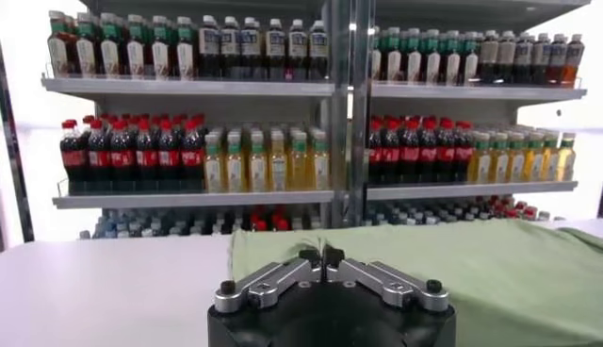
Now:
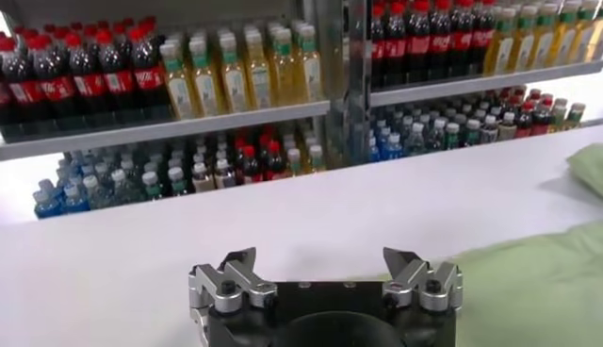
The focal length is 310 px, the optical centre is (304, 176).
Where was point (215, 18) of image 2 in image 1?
[250, 119]
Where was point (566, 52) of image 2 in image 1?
[539, 171]
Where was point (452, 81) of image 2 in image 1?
[440, 185]
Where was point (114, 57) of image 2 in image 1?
[170, 139]
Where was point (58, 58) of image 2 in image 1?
[128, 137]
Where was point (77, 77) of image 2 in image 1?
[139, 151]
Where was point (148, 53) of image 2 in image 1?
[195, 139]
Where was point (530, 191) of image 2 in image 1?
[465, 257]
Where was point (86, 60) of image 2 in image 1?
[148, 140]
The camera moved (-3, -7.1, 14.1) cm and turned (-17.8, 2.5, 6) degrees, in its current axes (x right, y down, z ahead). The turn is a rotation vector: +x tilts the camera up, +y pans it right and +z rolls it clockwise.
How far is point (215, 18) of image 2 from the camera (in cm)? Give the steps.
Same point in image 1: (250, 119)
Lens distortion: small
With the camera's turn undone = (250, 119) rotated by (17.8, -2.5, -6) degrees = (217, 17)
Disparity in x = 217 - 215 = 2 px, too small to triangulate
Estimated depth ≈ 104.4 cm
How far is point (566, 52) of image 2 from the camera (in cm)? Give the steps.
Same point in image 1: (539, 171)
Lens distortion: small
With the camera's turn undone = (539, 171) rotated by (17.8, -2.5, -6) degrees = (526, 47)
Disparity in x = 526 - 566 = -40 px
Pixels from centre = 526 - 304 = 222 px
Depth = (focal length * move right - pixels from centre * move ahead) / disparity = (310 * (-3) - 222 * 14.1) / (-40) = (-930 - 3130.2) / (-40) = -4060.2 / (-40) = 101.5 cm
